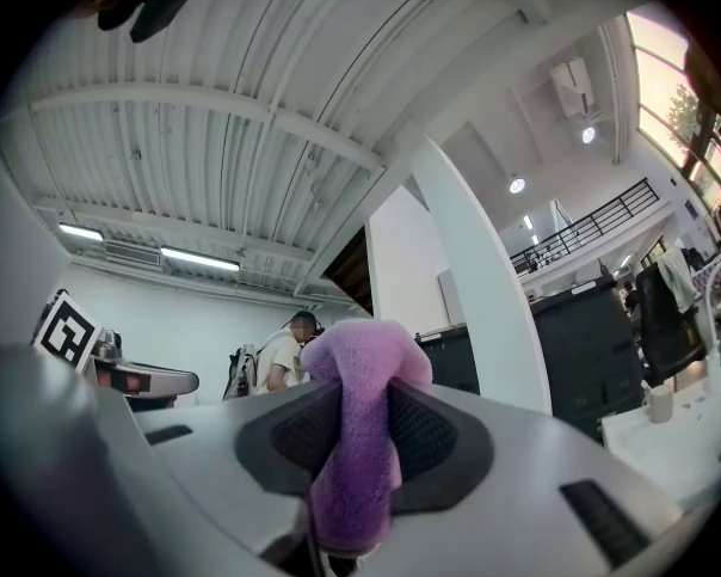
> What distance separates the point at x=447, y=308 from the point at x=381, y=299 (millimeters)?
That's roughly 993 mm.
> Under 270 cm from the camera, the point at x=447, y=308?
yes
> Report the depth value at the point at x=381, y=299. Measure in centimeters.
147.1 cm from the camera.
